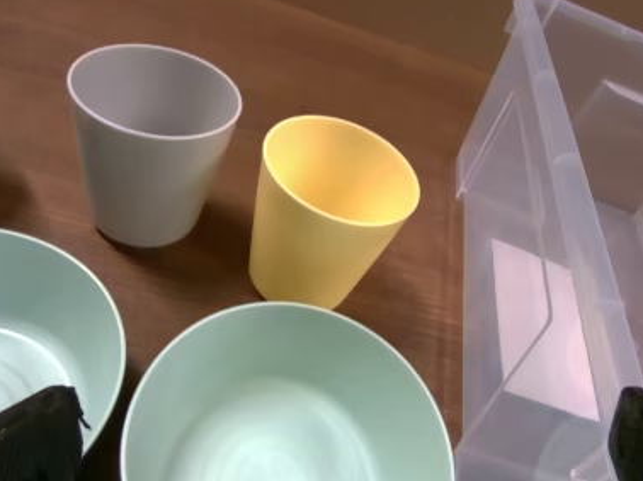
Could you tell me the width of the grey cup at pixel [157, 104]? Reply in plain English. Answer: 6.4 cm or so.
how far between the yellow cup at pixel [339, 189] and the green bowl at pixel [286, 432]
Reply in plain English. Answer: It comes to 12.6 cm.
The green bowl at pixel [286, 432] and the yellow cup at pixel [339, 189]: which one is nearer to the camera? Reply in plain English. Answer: It looks like the green bowl is nearer.
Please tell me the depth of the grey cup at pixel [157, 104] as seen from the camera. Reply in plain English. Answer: 29.3 cm from the camera.
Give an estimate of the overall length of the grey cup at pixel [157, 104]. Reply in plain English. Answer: Best guess, 10.1 cm.
